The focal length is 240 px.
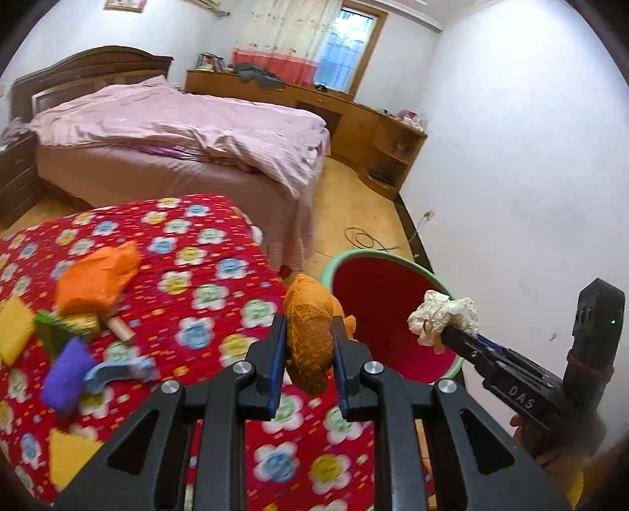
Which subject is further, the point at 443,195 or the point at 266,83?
the point at 266,83

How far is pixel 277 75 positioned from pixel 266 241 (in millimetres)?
2960

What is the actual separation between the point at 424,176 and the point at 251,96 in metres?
2.330

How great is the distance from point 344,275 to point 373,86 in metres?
3.336

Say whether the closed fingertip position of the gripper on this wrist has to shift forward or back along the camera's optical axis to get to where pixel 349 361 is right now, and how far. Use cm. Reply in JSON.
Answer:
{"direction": "back", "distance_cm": 5.0}

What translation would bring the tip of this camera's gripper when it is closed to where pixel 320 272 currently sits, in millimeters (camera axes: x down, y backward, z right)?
(31, -1096, 43)

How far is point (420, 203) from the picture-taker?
1.800 metres

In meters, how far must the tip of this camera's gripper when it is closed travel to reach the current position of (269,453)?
0.132

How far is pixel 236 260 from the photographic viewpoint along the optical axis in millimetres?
307

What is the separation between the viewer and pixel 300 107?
2.621 meters

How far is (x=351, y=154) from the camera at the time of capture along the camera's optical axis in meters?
2.780

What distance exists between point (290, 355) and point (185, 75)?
3.864m

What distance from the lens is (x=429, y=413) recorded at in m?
0.060

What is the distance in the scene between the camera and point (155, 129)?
75.4 cm

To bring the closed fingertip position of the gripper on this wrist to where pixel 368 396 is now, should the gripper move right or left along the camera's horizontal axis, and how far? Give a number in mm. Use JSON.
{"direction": "right", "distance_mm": 18}

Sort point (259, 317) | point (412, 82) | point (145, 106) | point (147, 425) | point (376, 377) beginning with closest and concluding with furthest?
point (147, 425) < point (376, 377) < point (259, 317) < point (145, 106) < point (412, 82)

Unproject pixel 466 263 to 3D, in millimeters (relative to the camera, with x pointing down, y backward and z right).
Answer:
(21, -1076, 810)

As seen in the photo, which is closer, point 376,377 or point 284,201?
point 376,377

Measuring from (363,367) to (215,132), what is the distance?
96.1 cm

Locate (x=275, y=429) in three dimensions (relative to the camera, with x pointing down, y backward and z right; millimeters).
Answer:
(146, -169, -31)

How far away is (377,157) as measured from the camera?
97.93 inches

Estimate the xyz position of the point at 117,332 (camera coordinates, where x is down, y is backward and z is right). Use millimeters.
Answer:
(70, -169, -187)

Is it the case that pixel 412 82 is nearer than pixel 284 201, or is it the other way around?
pixel 284 201

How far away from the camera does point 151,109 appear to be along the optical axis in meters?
1.094

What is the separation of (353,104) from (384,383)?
310.7 cm

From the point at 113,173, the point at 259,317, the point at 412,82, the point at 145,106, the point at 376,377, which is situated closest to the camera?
the point at 376,377

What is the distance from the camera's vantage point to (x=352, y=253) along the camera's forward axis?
36.5cm
